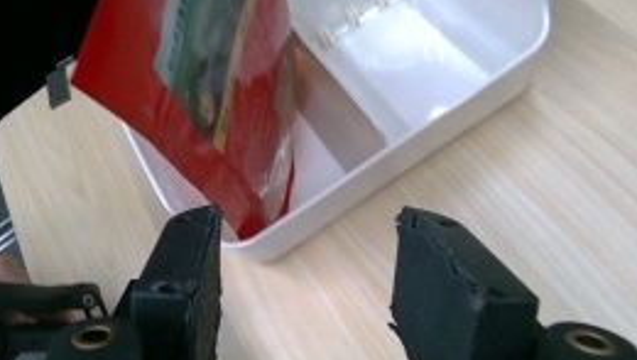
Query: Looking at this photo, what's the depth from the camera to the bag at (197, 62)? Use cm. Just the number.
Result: 20.8
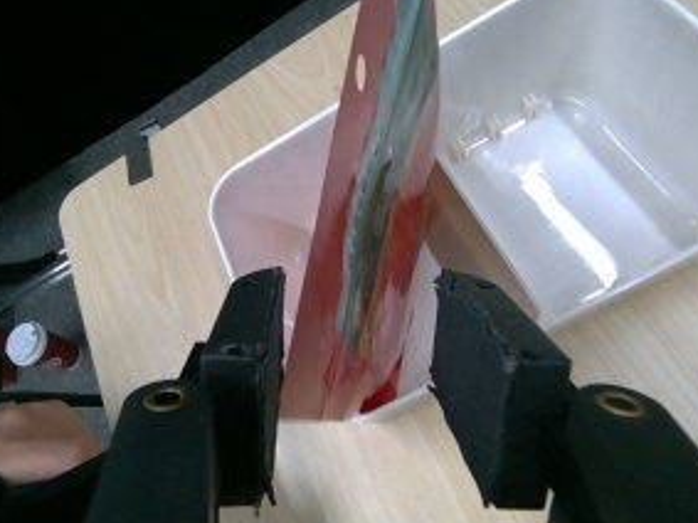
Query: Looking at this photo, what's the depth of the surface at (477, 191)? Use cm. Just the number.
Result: 34.1
